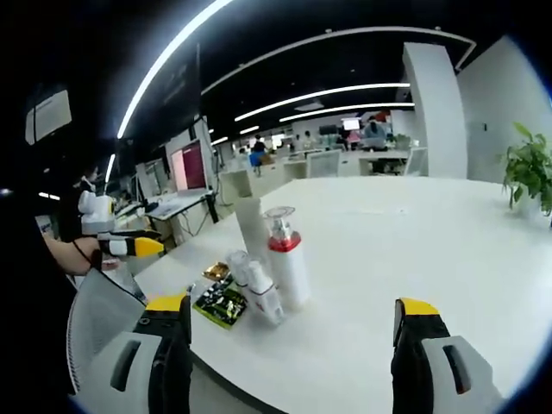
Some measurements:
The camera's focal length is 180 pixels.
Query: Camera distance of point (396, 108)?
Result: around 419.6 cm
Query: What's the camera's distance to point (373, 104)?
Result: around 436.3 cm
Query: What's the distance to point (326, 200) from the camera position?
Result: around 76.9 cm
